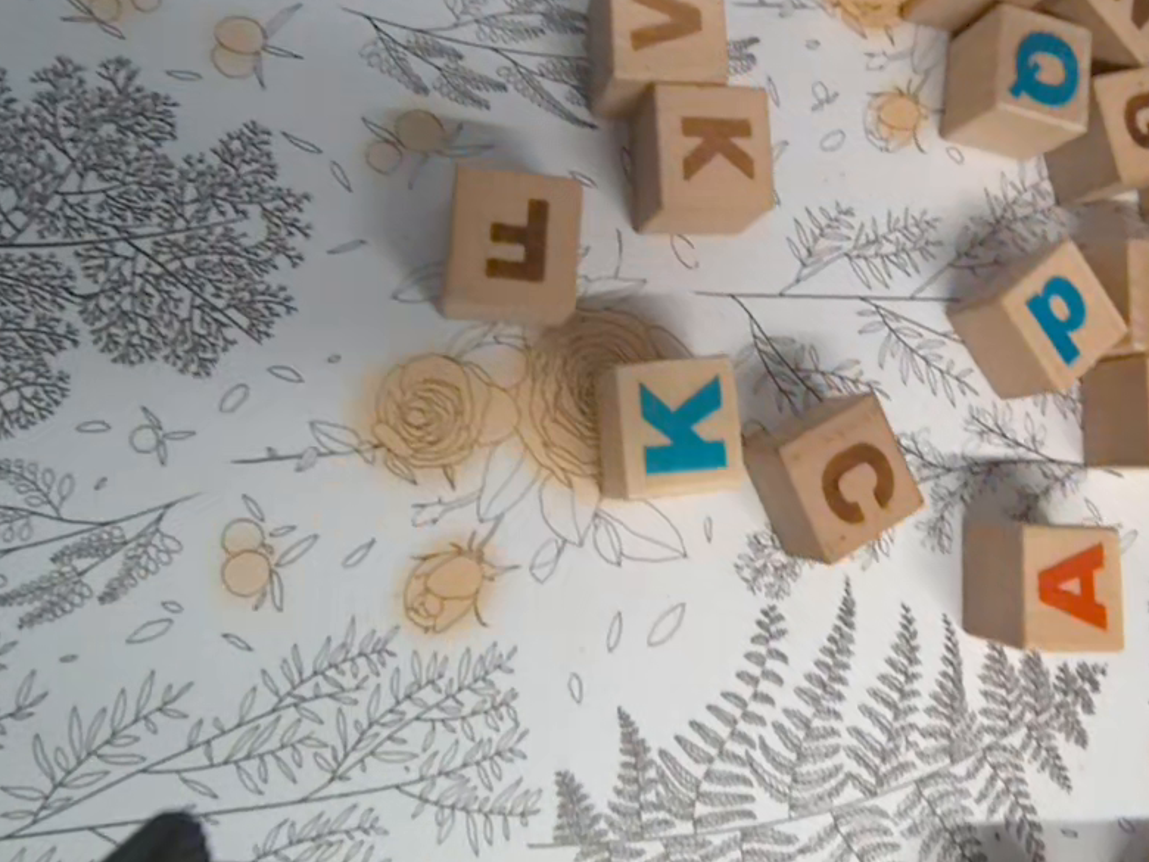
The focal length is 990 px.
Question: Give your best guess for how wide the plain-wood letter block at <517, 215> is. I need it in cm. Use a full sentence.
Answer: The real-world width of the plain-wood letter block at <517, 215> is close to 2.9cm.

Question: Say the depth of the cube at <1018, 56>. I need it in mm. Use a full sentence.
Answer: The range from the camera to the cube at <1018, 56> is 274mm.

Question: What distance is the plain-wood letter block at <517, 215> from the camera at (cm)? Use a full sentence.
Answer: The camera is separated from the plain-wood letter block at <517, 215> by 22.8cm.

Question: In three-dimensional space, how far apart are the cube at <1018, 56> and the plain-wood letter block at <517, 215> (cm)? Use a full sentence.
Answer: A string stretched from the cube at <1018, 56> to the plain-wood letter block at <517, 215> would measure 14.5cm.

